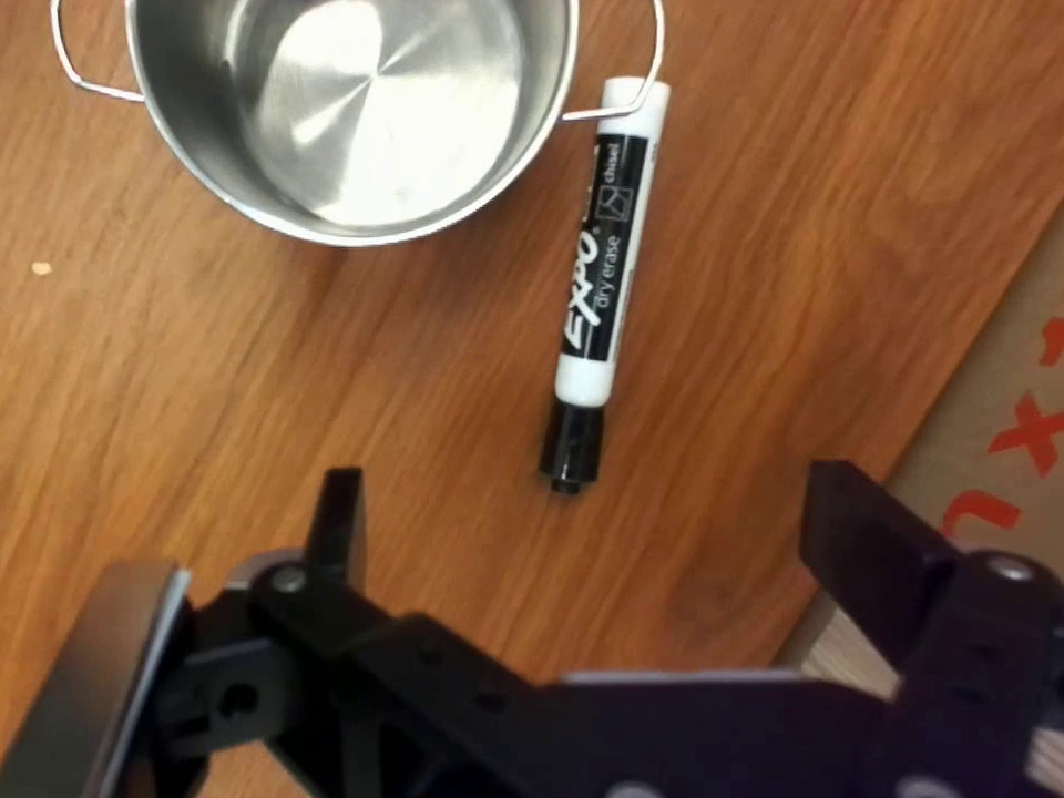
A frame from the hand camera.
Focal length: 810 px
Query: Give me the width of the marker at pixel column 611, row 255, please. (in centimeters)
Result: 1.7 centimeters
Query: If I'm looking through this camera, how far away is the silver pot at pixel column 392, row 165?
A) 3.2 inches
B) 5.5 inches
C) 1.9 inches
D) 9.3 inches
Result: D
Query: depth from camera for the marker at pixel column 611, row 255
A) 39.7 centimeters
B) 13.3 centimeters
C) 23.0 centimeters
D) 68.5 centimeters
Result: C
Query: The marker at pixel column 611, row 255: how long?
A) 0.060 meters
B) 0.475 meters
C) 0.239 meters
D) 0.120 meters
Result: D
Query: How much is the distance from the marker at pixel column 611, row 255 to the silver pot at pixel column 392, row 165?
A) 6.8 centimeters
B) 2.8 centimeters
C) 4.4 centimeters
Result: A
